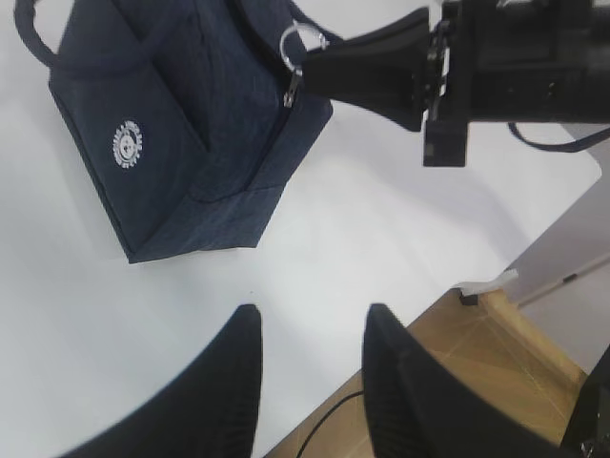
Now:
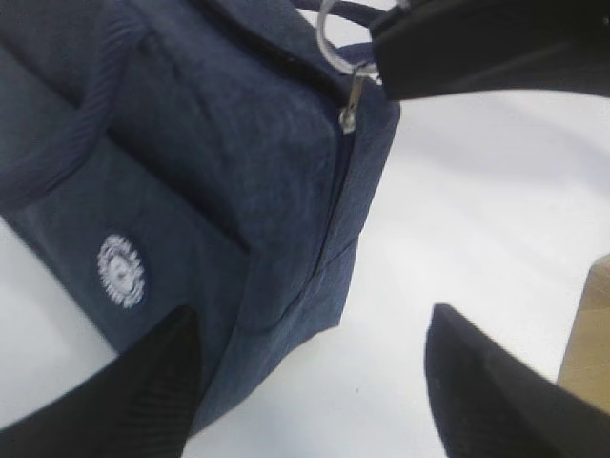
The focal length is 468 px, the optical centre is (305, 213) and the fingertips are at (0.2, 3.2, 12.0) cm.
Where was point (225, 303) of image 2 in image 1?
[185, 179]
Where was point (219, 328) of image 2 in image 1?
[176, 193]
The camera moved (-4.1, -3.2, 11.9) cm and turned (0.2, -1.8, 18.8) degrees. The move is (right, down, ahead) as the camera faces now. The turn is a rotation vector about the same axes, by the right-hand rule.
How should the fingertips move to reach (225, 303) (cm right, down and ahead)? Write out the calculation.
Match in image 1: (185, 179)
Lens distortion: small
Without the rotation = (185, 179) rotated by (-0.2, 1.8, -18.8) degrees = (196, 219)
Parallax in y = 219 - 303 = -84 px
Pixels from centre = 219 - 213 = 6 px
Depth = (focal length * move down - pixels from centre * move ahead) / parallax = (468 * (-3.2) - 6 * 11.9) / (-84) = (-1497.6 - 71.4) / (-84) = -1569 / (-84) = 18.7 cm
Right of the camera = (x - centre x) * depth / focal length = (225 - 305) * 18.7 / 468 = -3.2 cm
Down from the camera = (y - centre y) * depth / focal length = (303 - 213) * 18.7 / 468 = 3.6 cm
Offset = (right, down, depth) - fingertips = (-3.2, 3.6, 18.7) - (0.2, 3.2, 12.0) = (-3.4, 0.4, 6.7) cm
Would the fingertips close on that exact spot? no
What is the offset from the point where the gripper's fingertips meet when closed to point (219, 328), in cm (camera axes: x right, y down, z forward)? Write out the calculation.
Match in image 1: (176, 193)
Lens distortion: small
Without the rotation = (176, 193) rotated by (-0.2, 1.8, -18.8) degrees = (192, 235)
Parallax in y = 235 - 328 = -93 px
Pixels from centre = 235 - 213 = 22 px
Depth = (focal length * move down - pixels from centre * move ahead) / parallax = (468 * (-3.2) - 22 * 11.9) / (-93) = (-1497.6 - 261.8) / (-93) = -1759.4 / (-93) = 18.9 cm
Right of the camera = (x - centre x) * depth / focal length = (219 - 305) * 18.9 / 468 = -3.5 cm
Down from the camera = (y - centre y) * depth / focal length = (328 - 213) * 18.9 / 468 = 4.6 cm
Offset = (right, down, depth) - fingertips = (-3.5, 4.6, 18.9) - (0.2, 3.2, 12.0) = (-3.7, 1.4, 6.9) cm
Would the fingertips close on that exact spot? no
